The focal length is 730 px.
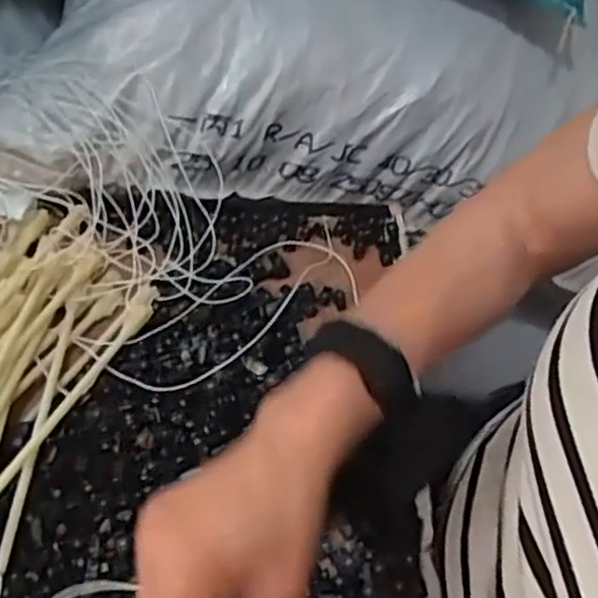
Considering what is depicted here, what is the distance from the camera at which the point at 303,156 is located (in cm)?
60.2

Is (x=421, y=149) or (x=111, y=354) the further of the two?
(x=421, y=149)

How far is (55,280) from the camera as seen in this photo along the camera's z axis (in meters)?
0.496

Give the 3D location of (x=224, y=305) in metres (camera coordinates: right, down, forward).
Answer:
(-0.052, 0.004, 0.504)

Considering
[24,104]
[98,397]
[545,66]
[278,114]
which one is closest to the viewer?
[98,397]

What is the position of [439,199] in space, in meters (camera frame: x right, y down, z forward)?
(0.127, -0.090, 0.658)

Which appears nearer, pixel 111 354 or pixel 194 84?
pixel 111 354

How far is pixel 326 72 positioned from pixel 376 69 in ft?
0.143

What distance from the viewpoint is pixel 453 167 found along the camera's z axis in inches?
25.19

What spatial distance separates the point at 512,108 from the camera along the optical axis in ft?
2.111

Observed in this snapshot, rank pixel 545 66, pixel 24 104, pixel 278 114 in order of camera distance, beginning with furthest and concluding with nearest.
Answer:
pixel 545 66 → pixel 278 114 → pixel 24 104

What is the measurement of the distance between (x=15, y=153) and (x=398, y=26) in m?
0.318

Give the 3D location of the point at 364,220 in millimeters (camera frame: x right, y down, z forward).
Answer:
(50, -60, 554)

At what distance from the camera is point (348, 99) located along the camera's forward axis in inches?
22.91

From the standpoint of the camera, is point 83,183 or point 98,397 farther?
point 83,183

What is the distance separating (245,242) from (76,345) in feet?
0.474

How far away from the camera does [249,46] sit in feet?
1.824

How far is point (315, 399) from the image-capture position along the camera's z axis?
335 mm

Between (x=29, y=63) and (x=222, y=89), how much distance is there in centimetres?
14.5

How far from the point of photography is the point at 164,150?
0.546 meters

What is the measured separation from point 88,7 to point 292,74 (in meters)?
0.178

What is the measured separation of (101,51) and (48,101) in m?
0.057

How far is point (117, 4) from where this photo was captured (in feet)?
1.855
